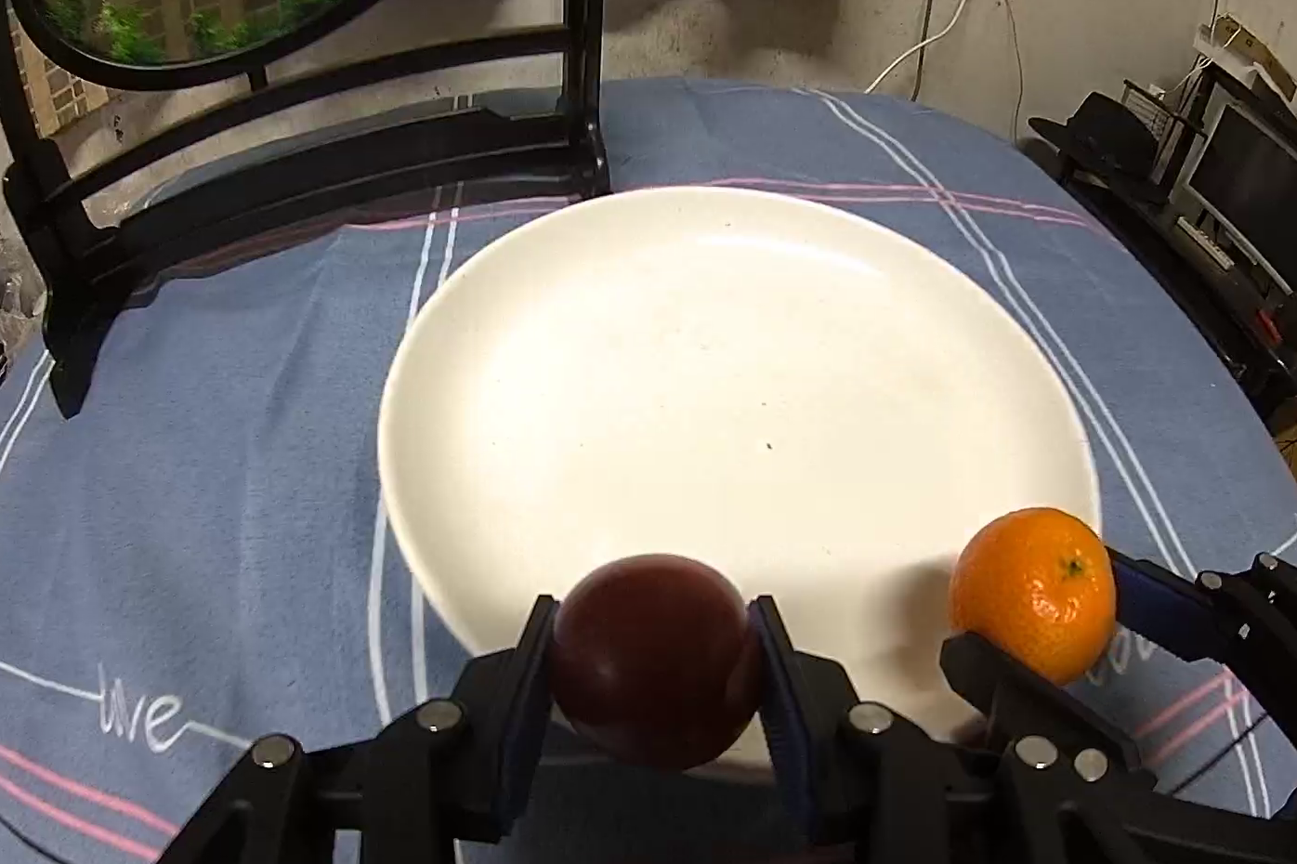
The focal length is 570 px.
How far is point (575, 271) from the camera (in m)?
0.232
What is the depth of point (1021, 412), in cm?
19.9
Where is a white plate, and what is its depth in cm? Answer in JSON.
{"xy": [763, 386], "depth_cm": 21.5}
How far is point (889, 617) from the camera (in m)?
0.161
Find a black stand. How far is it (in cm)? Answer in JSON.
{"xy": [500, 144], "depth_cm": 26.4}
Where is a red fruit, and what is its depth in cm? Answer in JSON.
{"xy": [654, 655], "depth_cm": 8.9}
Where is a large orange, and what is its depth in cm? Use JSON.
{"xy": [1031, 584], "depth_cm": 10.3}
